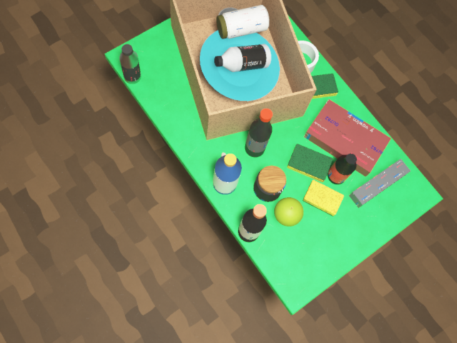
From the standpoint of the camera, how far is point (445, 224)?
2.275m

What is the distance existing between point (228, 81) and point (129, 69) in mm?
282

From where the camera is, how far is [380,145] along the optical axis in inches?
59.11

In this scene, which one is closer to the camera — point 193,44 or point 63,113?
point 193,44

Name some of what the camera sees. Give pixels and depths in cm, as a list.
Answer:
- bottle (342, 168): 139.8 cm

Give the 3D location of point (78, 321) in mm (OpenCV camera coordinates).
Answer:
(-584, 581, 2029)

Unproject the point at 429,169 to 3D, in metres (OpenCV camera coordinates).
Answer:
(0.906, -0.008, 2.353)

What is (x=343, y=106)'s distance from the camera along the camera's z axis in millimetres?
1579

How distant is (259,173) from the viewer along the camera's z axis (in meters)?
1.391

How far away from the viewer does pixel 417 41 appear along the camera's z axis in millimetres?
2570

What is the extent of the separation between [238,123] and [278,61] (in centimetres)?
24.1

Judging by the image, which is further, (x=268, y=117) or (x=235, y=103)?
(x=235, y=103)

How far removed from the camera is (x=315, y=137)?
1496mm

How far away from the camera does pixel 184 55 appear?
1503mm

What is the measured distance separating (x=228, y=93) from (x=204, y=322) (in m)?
1.012

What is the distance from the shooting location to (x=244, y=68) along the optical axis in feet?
4.801

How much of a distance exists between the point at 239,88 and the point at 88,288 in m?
1.081

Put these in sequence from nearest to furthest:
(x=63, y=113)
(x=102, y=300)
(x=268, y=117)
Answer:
1. (x=268, y=117)
2. (x=102, y=300)
3. (x=63, y=113)
